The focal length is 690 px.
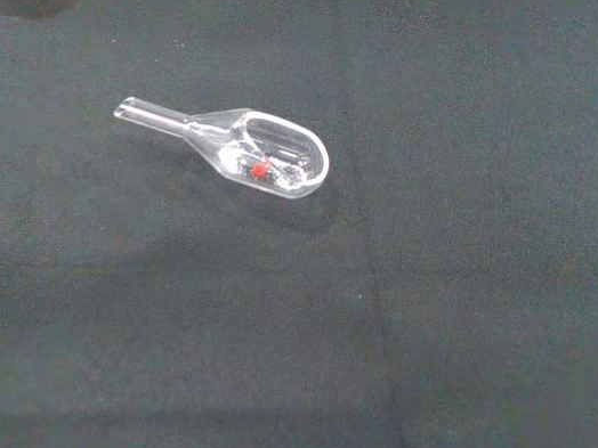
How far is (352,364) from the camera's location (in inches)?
11.93

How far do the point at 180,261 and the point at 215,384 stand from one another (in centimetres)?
6.0

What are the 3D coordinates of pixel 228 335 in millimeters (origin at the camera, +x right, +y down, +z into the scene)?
(-30, 48, 300)

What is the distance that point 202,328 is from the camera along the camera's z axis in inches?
11.81

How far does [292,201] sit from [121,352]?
111 millimetres

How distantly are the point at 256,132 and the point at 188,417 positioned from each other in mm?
144

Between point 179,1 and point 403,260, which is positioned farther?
point 179,1

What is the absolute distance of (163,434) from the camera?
274 millimetres

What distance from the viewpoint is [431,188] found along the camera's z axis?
36.3 cm

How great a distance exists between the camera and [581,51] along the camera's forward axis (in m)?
0.444

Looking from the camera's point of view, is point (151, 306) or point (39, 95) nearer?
point (151, 306)

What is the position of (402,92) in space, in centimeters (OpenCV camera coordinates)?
(5.8, -7.4, 39.7)

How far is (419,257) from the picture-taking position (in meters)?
0.339

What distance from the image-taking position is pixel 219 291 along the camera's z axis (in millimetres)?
311

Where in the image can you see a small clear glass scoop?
[258,157]

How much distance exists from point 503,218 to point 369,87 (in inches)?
4.13

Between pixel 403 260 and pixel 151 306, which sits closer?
pixel 151 306

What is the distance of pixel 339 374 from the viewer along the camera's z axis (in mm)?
300
